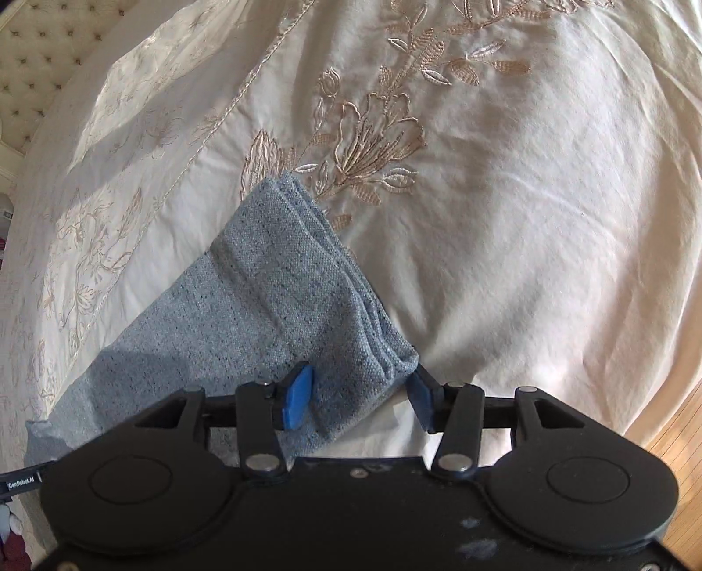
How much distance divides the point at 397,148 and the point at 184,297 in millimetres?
137

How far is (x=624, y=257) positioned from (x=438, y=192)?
83 millimetres

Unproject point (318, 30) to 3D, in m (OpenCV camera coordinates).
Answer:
(-0.024, -0.149, 0.138)

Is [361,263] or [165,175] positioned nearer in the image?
[361,263]

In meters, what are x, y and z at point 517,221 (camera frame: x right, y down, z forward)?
(0.055, -0.027, 0.105)

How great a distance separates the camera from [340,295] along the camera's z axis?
0.463 ft

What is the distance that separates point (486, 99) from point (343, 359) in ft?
0.395

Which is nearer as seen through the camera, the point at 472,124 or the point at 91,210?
the point at 472,124

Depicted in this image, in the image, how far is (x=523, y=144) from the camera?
0.101 metres

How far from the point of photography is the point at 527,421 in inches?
2.81

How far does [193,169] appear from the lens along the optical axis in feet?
0.681

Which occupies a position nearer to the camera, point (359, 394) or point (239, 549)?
point (239, 549)

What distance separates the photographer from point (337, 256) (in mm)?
146

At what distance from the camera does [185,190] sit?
21.0 cm

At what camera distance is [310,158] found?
155 millimetres

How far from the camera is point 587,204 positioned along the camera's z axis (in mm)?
99

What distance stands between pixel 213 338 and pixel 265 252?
0.053 meters

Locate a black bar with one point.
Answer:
(20, 480)
